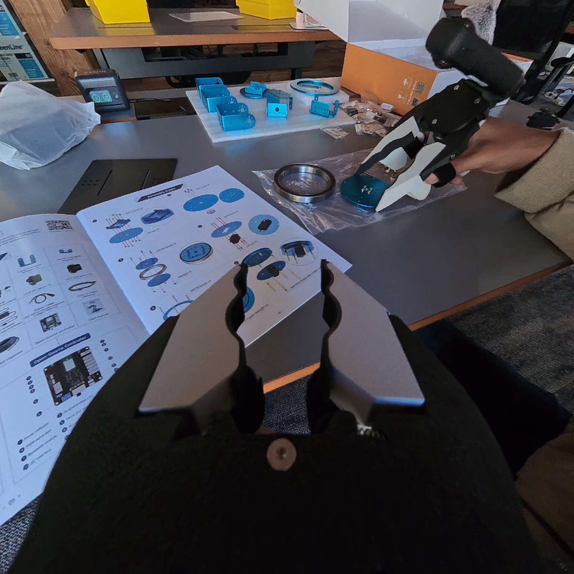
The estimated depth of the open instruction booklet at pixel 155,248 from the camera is 279 mm.
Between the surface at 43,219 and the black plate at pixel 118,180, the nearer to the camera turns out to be the surface at 43,219.
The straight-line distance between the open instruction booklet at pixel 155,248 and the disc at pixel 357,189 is 291 mm.
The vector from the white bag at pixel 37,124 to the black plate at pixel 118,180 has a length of 146 mm.
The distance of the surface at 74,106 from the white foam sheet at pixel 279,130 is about 359 mm.
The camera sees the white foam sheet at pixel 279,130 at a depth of 477 mm.
